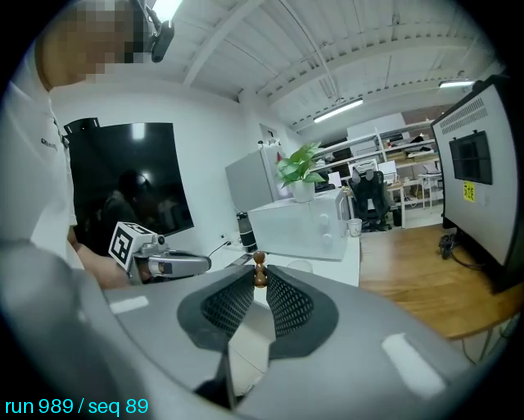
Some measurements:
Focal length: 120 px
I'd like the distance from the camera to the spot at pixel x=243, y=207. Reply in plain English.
4.3 feet from the camera.

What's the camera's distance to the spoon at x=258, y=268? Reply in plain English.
Maybe 0.4 feet.

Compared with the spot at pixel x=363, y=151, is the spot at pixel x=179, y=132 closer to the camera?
Yes.

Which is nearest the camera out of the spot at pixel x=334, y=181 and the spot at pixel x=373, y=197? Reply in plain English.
It's the spot at pixel x=373, y=197.

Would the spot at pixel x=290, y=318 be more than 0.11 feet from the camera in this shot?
Yes.

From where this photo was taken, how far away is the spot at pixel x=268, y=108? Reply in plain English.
About 6.6 feet.

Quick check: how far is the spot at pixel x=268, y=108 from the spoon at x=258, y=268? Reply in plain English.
About 9.0 feet.

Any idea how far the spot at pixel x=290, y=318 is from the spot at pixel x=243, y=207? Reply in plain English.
4.2 feet

